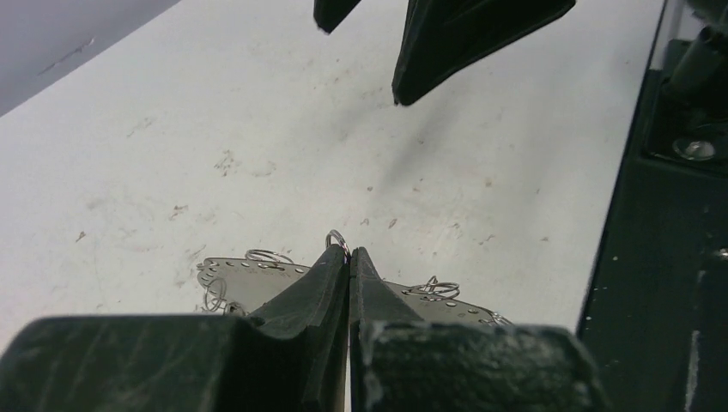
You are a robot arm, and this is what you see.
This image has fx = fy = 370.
### How far into the scene is the spot at pixel <697, 31>, counting from the camera?
A) 67.7 cm
B) 42.9 cm
B

### How far into the scene is the spot at pixel <668, 253>, counting from the camera?
A) 14.7 cm
B) 7.7 cm
C) 28.3 cm
D) 54.3 cm
C

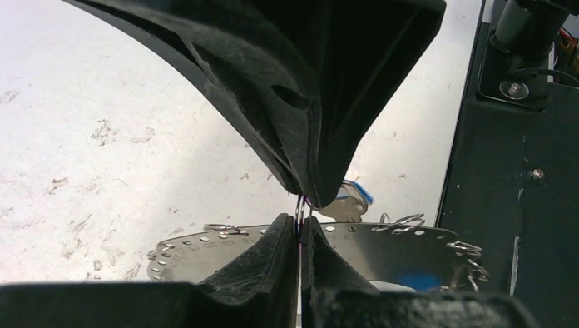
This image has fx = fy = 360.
### How far into the scene is the spot at pixel <500, 310>, counting from the camera?
A) 3.0 cm
B) 1.5 cm
A

### How far into the scene is the spot at pixel <366, 178>, counting from the camera?
A) 21.8 cm
B) 80.1 cm
C) 33.7 cm
D) 51.9 cm
C

